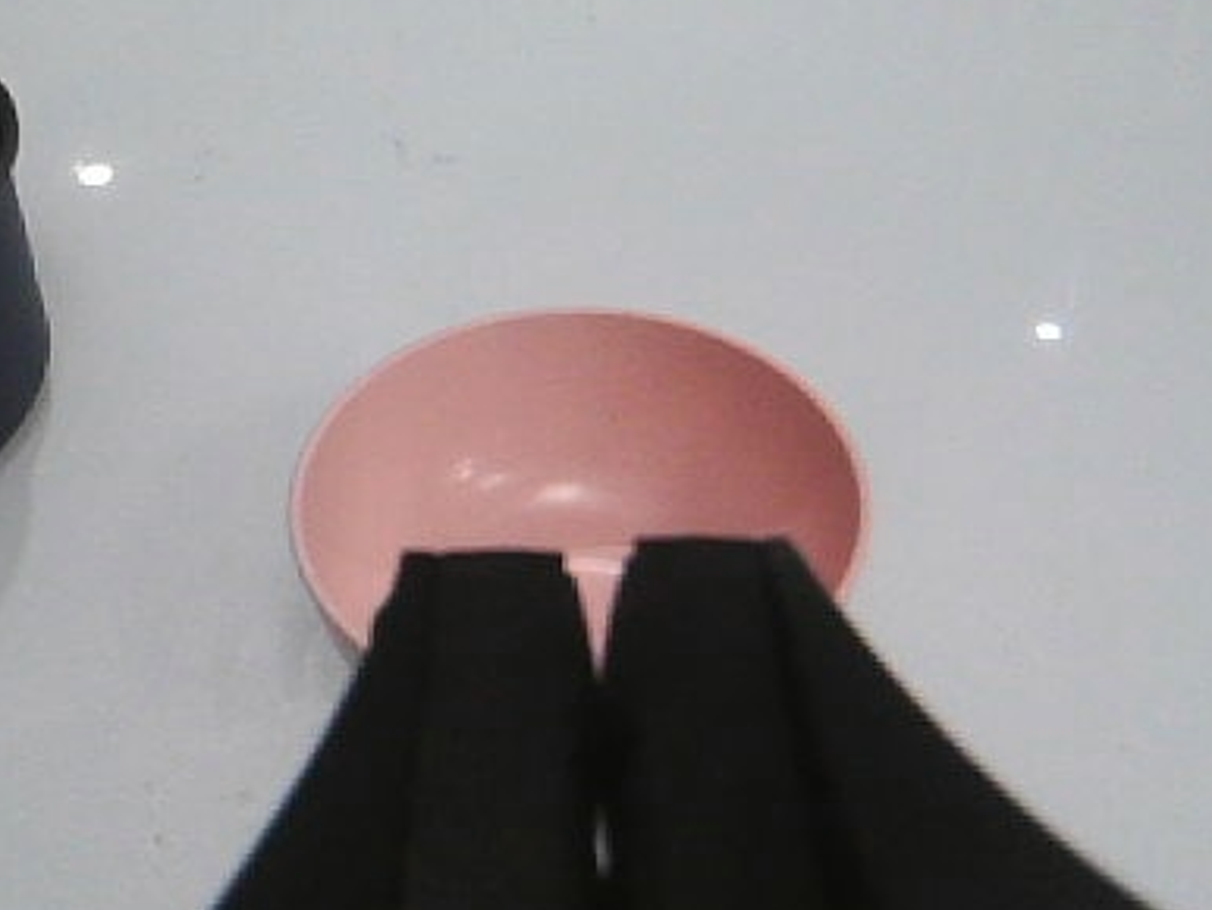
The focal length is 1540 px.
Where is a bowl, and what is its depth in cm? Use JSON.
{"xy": [576, 434], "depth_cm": 40.5}
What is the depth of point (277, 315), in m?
0.506
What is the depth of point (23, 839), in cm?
34.7
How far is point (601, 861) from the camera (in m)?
0.084
